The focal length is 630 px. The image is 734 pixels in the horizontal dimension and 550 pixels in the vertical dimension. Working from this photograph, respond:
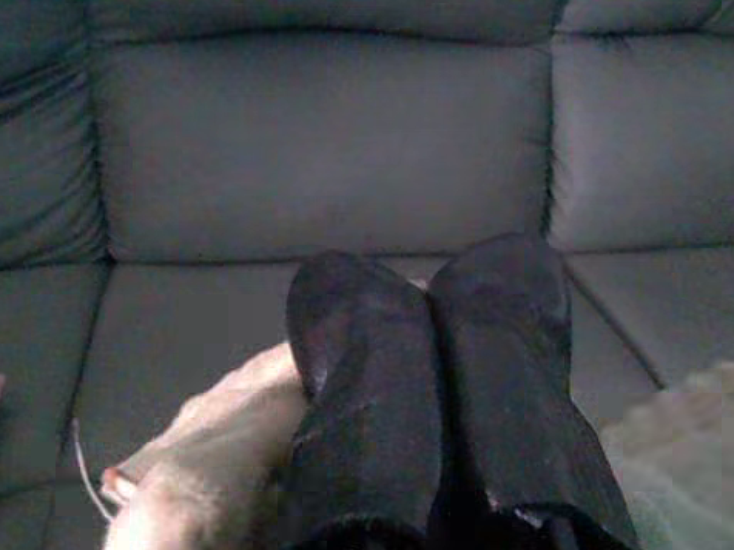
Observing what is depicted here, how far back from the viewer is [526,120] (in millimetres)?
761

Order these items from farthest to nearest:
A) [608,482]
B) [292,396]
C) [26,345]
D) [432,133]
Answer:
[432,133] → [26,345] → [292,396] → [608,482]

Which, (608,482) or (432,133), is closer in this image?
(608,482)

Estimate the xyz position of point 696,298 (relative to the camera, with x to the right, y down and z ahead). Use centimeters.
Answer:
(38.6, 2.7, 72.4)

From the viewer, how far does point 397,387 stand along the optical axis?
6.4 cm

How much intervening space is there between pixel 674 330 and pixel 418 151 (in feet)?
1.128

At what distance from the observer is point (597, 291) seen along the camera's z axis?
2.386 feet

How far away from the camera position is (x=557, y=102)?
77.0 centimetres

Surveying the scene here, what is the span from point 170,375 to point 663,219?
0.625 meters

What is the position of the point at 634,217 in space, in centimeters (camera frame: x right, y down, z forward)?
(34.2, -7.3, 79.0)

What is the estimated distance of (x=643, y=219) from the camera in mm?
792

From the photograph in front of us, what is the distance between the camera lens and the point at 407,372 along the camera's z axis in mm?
66

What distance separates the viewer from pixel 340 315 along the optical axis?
0.083 meters

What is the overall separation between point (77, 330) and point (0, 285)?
0.109 m

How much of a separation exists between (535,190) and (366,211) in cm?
22.3

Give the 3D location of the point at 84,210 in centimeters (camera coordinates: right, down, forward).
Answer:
(-30.6, -7.0, 68.5)

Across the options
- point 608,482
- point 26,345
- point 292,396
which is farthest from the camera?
point 26,345

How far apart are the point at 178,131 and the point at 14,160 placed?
0.164 meters

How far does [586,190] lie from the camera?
780 millimetres

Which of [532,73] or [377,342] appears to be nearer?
[377,342]

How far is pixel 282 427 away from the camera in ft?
0.277

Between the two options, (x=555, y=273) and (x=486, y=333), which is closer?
(x=486, y=333)

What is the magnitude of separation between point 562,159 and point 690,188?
0.174 metres
